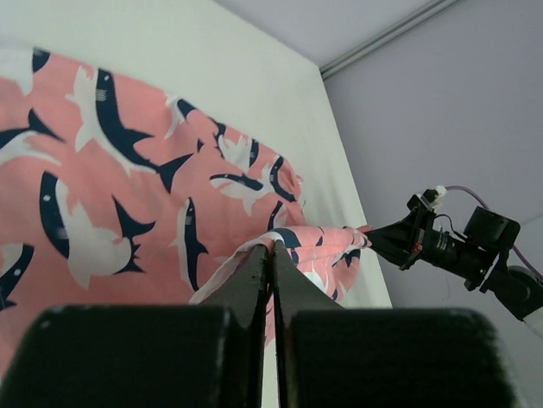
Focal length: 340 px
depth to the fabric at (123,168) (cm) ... 34
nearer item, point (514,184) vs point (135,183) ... point (135,183)
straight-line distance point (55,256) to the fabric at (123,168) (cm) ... 11
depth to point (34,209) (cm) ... 27
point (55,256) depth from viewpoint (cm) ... 27
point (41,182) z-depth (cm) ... 28
